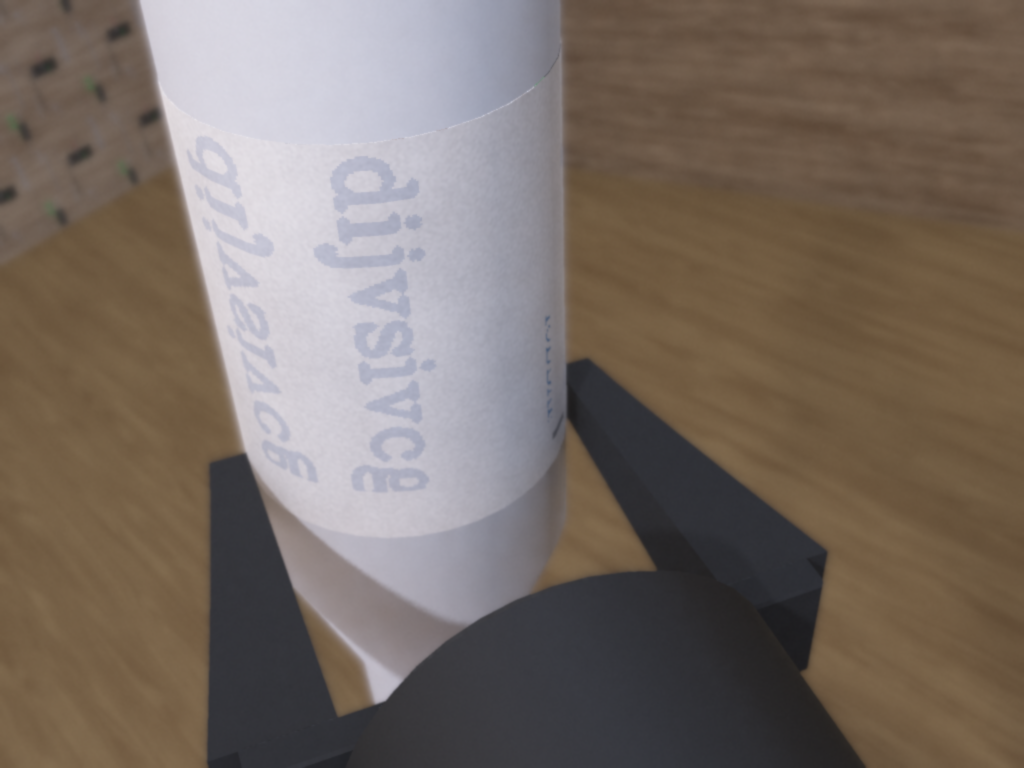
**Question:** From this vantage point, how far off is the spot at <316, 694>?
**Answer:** 0.18 m.

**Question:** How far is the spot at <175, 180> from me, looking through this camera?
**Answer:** 3.20 m.

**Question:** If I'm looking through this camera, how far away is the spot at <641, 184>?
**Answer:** 2.67 m.

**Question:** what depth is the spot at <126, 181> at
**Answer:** 3.19 m.

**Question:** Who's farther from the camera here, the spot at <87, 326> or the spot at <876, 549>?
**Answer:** The spot at <87, 326>.

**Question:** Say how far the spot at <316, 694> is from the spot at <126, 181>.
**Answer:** 3.20 m.

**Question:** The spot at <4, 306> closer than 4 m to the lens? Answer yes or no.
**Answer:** Yes.

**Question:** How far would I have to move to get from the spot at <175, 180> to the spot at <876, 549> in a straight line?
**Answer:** 2.16 m.

